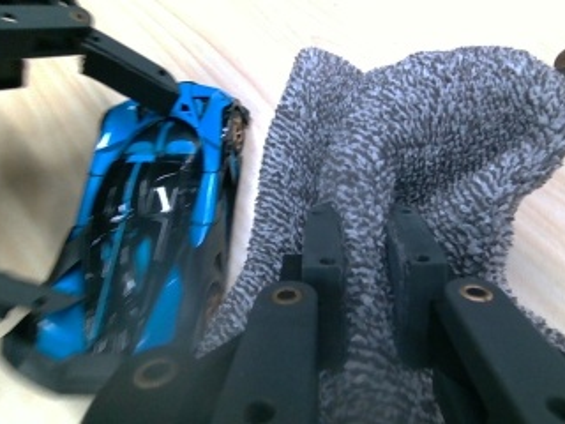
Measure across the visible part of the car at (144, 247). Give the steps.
Actual size: about 14.4 cm
Opposite edges: (78, 392), (217, 88)
Size in the image = sqrt((217 - 78)^2 + (392 - 88)^2) = 334 px
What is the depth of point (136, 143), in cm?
17.9
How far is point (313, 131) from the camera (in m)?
0.10
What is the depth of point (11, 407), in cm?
15.4
